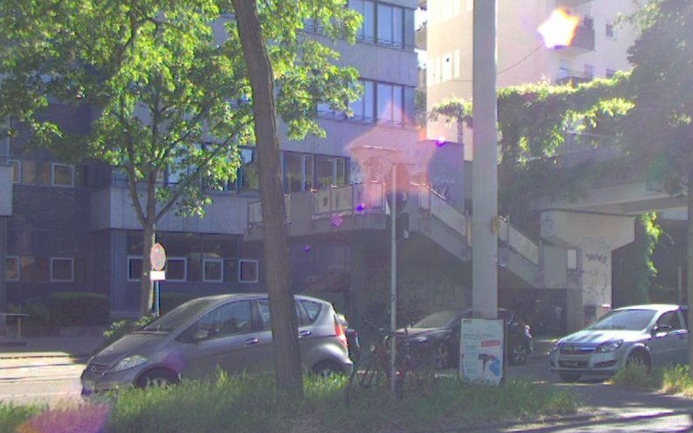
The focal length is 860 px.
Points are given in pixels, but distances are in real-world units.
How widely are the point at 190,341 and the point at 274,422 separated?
254cm

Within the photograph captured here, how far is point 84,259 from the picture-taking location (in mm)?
35654

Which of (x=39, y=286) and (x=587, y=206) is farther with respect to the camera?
(x=39, y=286)

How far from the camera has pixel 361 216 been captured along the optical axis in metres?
23.7

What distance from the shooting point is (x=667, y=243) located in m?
51.3

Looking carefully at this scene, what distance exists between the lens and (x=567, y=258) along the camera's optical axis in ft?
93.8

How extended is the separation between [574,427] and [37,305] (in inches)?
964

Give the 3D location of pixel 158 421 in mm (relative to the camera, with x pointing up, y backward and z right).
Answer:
(-2012, -8561, -1933)

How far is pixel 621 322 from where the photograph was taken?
16937mm

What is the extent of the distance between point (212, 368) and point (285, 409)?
1903 millimetres

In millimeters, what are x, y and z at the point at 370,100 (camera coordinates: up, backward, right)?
(5393, -42426, 1112)

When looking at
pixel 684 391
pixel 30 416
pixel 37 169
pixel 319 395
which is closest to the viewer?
pixel 30 416

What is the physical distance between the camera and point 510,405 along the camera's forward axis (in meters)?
10.9

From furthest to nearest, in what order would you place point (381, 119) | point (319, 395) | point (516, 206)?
point (381, 119) → point (516, 206) → point (319, 395)

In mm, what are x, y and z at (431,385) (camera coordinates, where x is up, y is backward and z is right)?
(-1998, -10575, 1020)

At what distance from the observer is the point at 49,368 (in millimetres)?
17956

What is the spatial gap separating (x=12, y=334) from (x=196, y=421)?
702 inches

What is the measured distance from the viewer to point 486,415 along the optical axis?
1049 centimetres

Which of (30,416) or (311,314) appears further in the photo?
(311,314)

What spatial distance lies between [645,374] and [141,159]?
12.8 m

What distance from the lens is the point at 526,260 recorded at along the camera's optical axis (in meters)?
30.2

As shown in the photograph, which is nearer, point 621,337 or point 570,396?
point 570,396

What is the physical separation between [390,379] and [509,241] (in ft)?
57.1
